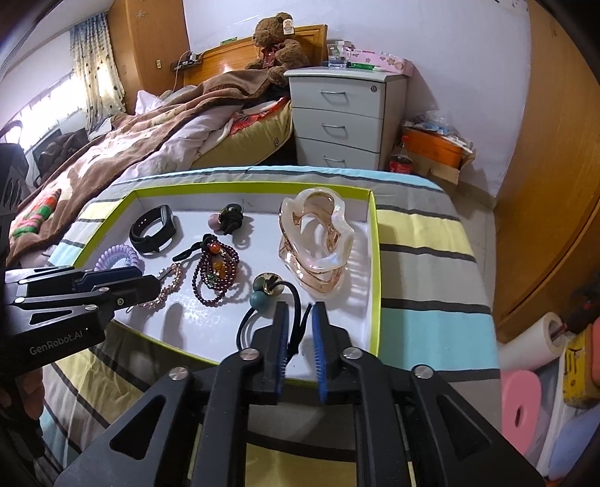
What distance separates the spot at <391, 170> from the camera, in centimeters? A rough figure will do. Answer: 88 centimeters
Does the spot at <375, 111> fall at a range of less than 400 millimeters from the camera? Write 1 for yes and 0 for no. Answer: 0
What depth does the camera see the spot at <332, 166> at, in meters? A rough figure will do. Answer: 0.94 meters
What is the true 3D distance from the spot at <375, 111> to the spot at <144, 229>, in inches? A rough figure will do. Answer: 31 inches
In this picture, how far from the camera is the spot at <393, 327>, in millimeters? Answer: 136 millimeters
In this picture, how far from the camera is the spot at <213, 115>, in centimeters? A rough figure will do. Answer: 69 centimeters
